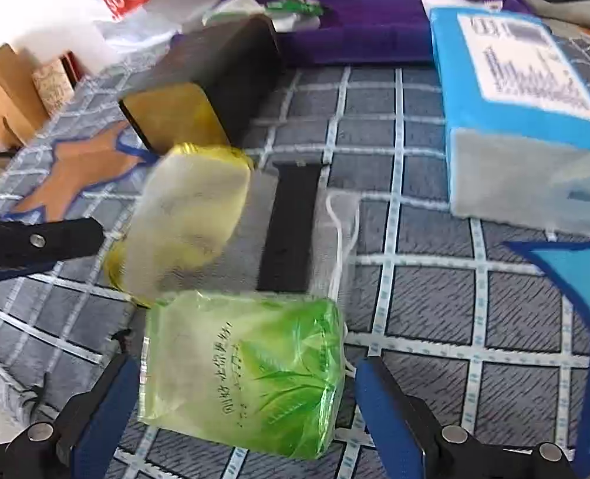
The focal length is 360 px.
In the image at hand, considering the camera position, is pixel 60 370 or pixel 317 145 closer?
pixel 60 370

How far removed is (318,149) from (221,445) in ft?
0.567

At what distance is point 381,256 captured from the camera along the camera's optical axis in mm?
164

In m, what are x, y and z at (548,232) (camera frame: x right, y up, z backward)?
(0.129, 0.006, -0.150)

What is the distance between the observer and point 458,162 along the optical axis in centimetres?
14.2

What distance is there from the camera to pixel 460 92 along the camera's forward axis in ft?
0.463

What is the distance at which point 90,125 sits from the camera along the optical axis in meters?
0.346

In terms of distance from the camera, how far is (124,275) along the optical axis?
145 mm

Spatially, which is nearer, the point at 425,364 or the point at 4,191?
the point at 425,364

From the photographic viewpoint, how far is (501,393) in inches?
4.54

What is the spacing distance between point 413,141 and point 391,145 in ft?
0.049

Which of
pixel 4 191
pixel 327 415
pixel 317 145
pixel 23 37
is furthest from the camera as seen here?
pixel 23 37

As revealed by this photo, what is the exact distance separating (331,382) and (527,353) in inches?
3.40

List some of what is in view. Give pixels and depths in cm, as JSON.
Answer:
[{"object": "yellow pouch", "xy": [187, 218], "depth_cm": 16.8}, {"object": "black strap", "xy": [290, 229], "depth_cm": 17.2}, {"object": "green plastic tissue pack", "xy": [245, 370], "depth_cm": 10.8}, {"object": "checked cloth", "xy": [416, 276], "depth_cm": 15.3}]

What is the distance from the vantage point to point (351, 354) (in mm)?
140

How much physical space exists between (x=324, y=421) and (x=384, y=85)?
0.774ft

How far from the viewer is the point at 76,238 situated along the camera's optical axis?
0.463 ft

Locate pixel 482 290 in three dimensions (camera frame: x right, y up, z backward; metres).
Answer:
(0.082, -0.020, -0.140)
